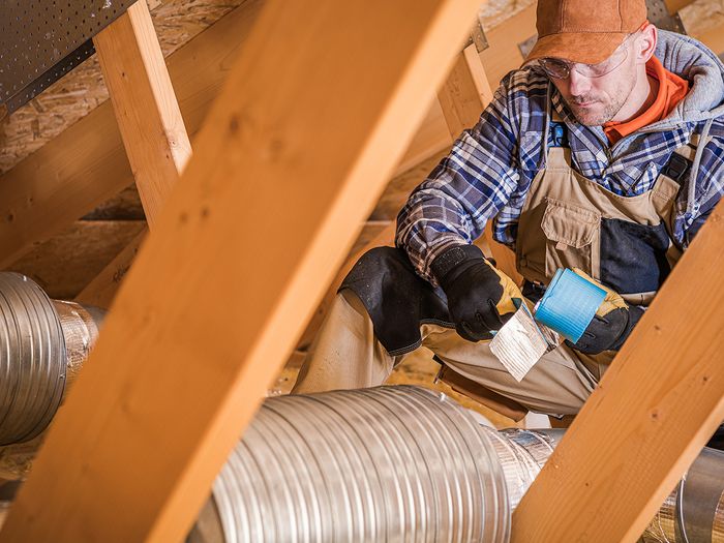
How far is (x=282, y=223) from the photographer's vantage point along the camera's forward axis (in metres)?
0.70

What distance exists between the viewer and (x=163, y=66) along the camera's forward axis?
186cm

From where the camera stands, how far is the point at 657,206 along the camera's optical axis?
6.08 feet

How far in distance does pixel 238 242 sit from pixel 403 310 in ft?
3.64

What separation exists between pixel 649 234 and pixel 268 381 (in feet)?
4.42

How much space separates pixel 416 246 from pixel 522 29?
1194 millimetres

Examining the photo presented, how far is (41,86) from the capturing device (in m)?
2.12

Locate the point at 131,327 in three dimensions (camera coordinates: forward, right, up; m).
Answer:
(0.78, -0.21, -0.05)

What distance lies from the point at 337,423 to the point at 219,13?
160 centimetres

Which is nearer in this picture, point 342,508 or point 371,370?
point 342,508

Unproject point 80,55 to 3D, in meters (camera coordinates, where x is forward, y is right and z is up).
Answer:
(2.07, -0.67, 0.52)

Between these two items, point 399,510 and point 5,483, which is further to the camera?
point 5,483

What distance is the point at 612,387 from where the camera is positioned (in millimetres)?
1203

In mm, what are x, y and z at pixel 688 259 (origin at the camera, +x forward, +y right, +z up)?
(1153, 434, 16)

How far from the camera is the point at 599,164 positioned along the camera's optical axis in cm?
188

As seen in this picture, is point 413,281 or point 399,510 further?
point 413,281

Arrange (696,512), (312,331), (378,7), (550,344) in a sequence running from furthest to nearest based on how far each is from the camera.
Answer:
(312,331), (550,344), (696,512), (378,7)

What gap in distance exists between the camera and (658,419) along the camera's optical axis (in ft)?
3.84

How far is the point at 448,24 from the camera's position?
654 mm

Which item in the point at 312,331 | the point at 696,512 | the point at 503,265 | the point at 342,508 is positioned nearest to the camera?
the point at 342,508

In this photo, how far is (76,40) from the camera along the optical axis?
78.4 inches

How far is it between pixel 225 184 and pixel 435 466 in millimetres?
653

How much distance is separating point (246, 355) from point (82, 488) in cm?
26
